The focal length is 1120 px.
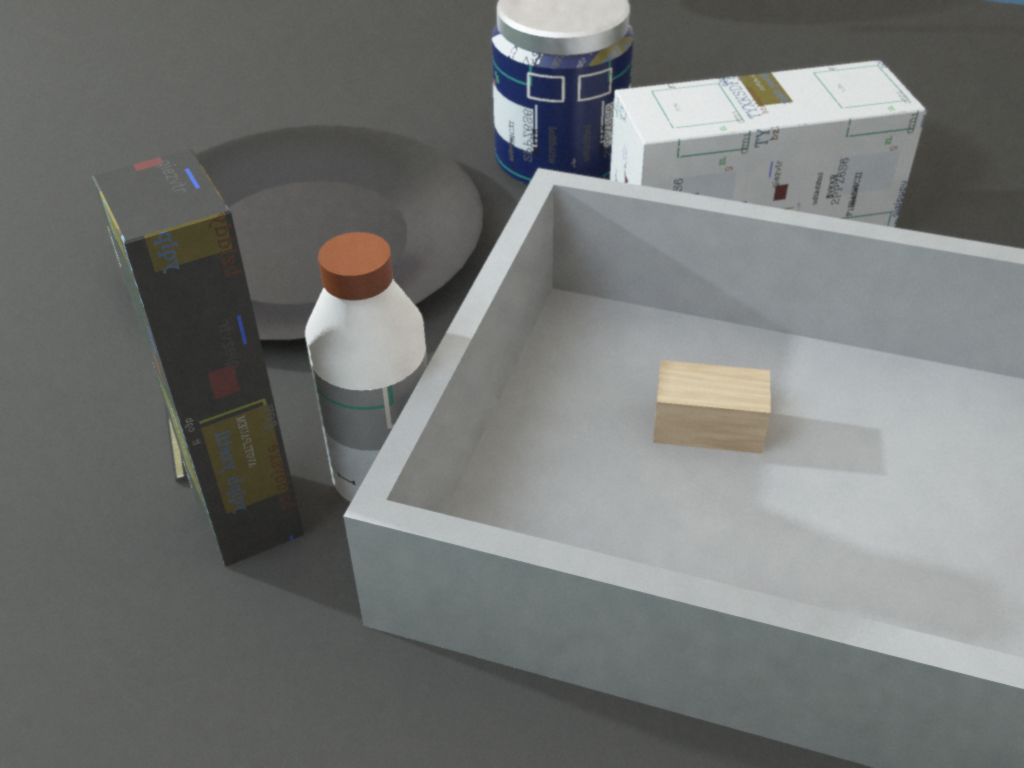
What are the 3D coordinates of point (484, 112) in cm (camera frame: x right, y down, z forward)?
(-2.0, -19.6, 80.8)

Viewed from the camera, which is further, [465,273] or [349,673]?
[465,273]

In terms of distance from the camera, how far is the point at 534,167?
717mm

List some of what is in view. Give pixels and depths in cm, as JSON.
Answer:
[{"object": "box", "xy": [203, 347], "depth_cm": 43.1}]

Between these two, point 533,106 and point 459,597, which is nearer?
point 459,597

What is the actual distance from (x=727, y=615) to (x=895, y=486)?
17.7 cm

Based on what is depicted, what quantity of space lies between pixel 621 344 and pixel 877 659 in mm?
263

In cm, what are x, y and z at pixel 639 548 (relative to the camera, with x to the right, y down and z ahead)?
(5.9, 7.6, 51.6)

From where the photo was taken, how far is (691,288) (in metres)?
0.623

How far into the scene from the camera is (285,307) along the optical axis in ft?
2.103

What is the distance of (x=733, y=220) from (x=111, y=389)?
344 mm

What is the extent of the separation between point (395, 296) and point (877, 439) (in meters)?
0.258

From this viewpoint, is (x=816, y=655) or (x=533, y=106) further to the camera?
(x=533, y=106)

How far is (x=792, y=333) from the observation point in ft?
2.040

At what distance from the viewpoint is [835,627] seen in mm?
398

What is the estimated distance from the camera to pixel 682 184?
62.6 cm

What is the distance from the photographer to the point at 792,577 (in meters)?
0.502

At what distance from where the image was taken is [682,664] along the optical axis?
1.422ft
